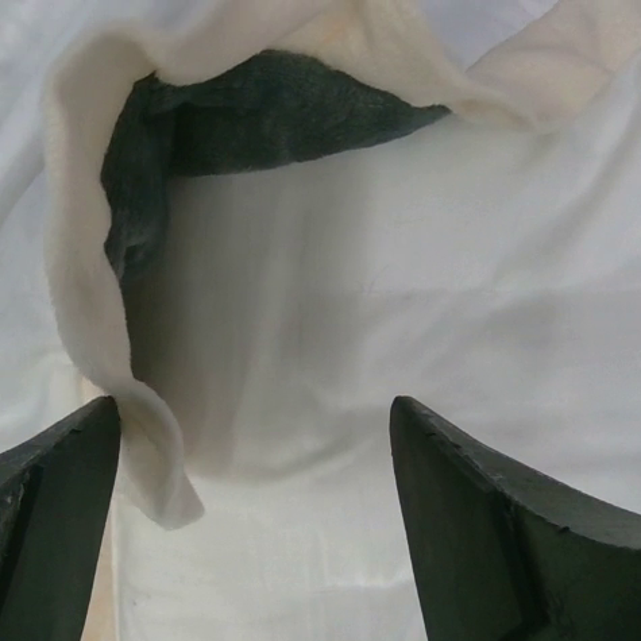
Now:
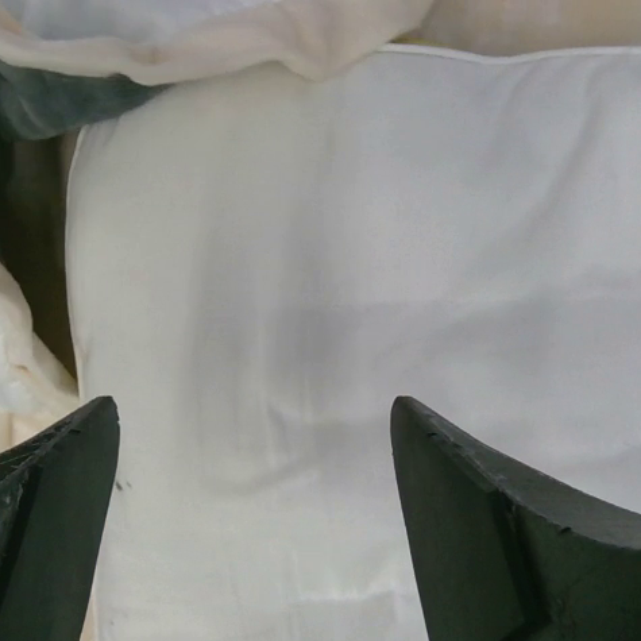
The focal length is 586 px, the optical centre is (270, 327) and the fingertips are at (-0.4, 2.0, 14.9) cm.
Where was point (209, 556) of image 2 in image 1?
[237, 539]
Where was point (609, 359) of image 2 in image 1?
out of view
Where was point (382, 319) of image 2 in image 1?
[420, 305]
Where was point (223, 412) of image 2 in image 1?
[261, 394]
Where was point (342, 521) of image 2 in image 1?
[372, 507]
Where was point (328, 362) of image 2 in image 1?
[363, 346]
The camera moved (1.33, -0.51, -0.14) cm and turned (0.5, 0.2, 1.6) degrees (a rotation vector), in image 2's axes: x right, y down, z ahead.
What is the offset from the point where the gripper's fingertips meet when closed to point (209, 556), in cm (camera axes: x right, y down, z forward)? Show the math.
In image 1: (237, 539)
Lens distortion: small
Without the rotation = (237, 539) rotated by (-0.5, -0.2, -1.6) degrees = (241, 546)
Disparity in x = 241 - 209 = 32 px
Pixels from centre = 241 - 270 = -29 px
Depth = (focal length * move right - pixels from centre * move ahead) / disparity = (586 * 1.33 - (-29) * (-0.14)) / 32 = (779.38 - 4.06) / 32 = 775.32 / 32 = 24.2 cm
Right of the camera = (x - centre x) * depth / focal length = (209 - 270) * 24.2 / 586 = -2.5 cm
Down from the camera = (y - centre y) * depth / focal length = (556 - 327) * 24.2 / 586 = 9.5 cm
From the fingertips = (right, down, depth) - fingertips = (-2.5, 9.5, 24.2) - (-0.4, 2.0, 14.9) = (-2.1, 7.5, 9.3) cm
Between the fingers? no
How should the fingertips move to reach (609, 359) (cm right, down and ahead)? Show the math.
In image 1: out of view, so can't triangulate
Depth by eye: about 21.9 cm
Right of the camera = (x - centre x) * depth / focal length = (609 - 270) * 21.9 / 586 = 12.7 cm
Down from the camera = (y - centre y) * depth / focal length = (359 - 327) * 21.9 / 586 = 1.2 cm
From the fingertips = (right, down, depth) - fingertips = (12.7, 1.2, 21.9) - (-0.4, 2.0, 14.9) = (13.1, -0.8, 7.0) cm
Between the fingers? no
